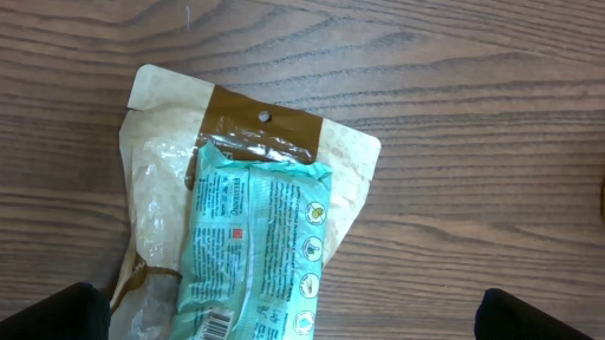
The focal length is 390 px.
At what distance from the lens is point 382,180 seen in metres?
0.257

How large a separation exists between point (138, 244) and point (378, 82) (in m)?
0.173

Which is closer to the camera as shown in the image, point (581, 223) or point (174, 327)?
point (174, 327)

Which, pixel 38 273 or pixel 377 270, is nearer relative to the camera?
pixel 38 273

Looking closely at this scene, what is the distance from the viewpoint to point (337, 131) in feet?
0.794

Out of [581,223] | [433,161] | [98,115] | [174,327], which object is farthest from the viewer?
[581,223]

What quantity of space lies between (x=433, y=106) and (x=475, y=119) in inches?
1.31

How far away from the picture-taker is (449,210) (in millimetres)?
271

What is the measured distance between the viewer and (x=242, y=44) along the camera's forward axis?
8.92 inches

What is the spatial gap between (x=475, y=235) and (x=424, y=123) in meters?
0.091

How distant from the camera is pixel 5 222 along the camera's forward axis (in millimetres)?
212

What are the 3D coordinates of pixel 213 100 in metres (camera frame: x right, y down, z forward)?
(-0.051, -0.040, 0.220)

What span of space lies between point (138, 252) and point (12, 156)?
3.67 inches

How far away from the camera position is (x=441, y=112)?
0.852 ft

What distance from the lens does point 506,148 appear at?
10.78 inches

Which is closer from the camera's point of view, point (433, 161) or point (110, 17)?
point (110, 17)

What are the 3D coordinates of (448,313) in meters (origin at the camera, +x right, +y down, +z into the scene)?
(0.107, 0.105, 0.283)

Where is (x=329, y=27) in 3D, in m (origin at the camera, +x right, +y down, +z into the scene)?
(0.016, -0.087, 0.236)

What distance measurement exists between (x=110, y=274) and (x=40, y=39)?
0.141m

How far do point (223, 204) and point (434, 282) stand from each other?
0.168 m

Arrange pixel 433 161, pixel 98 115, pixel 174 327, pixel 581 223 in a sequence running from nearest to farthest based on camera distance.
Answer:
pixel 174 327
pixel 98 115
pixel 433 161
pixel 581 223

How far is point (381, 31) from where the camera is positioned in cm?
24.3

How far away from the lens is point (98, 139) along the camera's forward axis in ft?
0.711
